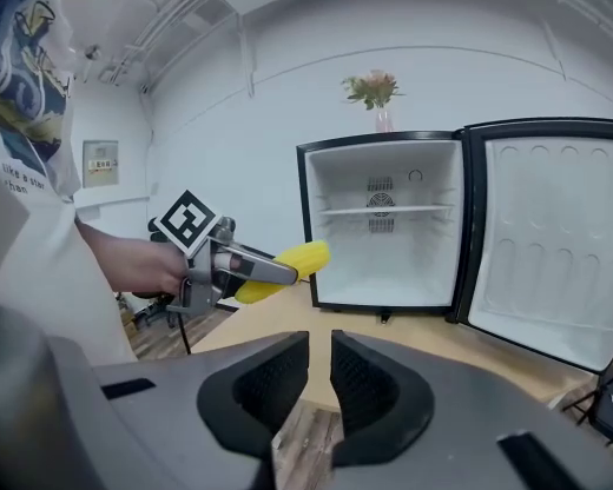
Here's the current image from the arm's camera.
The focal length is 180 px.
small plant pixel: x=374, y=88
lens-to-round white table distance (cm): no round white table visible
